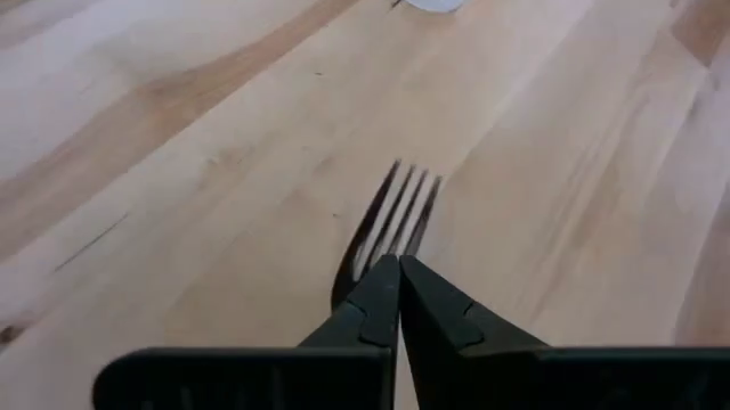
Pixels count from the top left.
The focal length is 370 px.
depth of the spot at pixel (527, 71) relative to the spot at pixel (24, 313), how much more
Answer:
About 90 millimetres
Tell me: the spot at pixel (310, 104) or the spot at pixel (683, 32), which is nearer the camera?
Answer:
The spot at pixel (310, 104)
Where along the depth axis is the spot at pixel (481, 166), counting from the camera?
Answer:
About 166 millimetres
